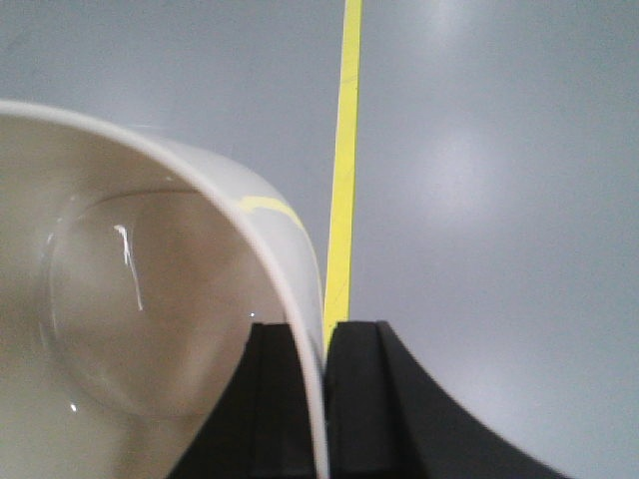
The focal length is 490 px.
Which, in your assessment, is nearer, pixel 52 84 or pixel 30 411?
pixel 30 411

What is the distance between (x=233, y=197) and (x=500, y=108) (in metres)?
1.510

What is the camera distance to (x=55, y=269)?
0.589ft

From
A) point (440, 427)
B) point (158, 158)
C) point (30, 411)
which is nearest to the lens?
point (440, 427)

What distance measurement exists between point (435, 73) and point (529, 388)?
884 mm

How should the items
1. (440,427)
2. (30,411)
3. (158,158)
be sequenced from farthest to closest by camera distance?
(30,411) → (158,158) → (440,427)

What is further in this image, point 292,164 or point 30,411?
point 292,164

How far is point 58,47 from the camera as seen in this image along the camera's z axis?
43.97 inches

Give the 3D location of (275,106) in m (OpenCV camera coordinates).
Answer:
(-0.117, -0.313, 1.321)

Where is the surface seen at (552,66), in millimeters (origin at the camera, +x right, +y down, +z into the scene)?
(696, -468, 1483)

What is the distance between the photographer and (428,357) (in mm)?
1084

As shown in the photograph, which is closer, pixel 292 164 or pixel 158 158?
pixel 158 158

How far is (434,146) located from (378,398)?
4.525ft

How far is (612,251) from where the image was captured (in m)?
1.177

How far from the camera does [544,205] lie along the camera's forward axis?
1258mm

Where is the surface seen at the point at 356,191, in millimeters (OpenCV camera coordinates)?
(103, -87, 1340)

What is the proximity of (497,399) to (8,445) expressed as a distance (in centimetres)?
102.5

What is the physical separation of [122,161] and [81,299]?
5.9cm

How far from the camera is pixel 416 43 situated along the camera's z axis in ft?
4.674

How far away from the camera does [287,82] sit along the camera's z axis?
1.106 meters

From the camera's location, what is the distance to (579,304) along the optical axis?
1125mm

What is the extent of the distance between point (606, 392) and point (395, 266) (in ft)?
1.661

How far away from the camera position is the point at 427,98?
58.76 inches
